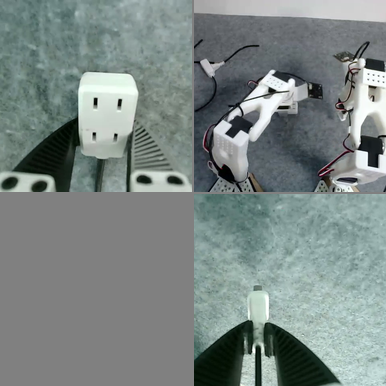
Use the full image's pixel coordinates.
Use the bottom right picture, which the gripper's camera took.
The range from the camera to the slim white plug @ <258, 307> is 0.13 m.
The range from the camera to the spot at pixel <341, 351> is 0.23 m.
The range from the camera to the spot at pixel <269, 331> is 0.12 m.
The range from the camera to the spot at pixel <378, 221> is 0.16 m.
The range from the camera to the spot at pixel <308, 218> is 0.16 m.
